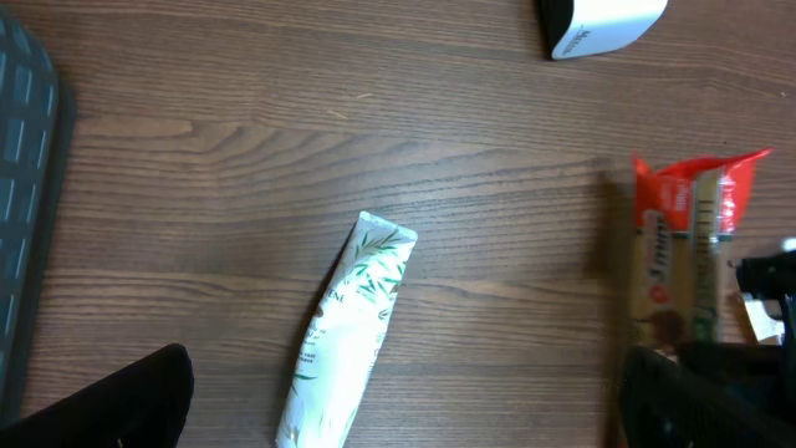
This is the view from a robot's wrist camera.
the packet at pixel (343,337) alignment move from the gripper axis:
Left by 4.0 centimetres and down by 12.9 centimetres
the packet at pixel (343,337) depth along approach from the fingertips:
15.5 centimetres
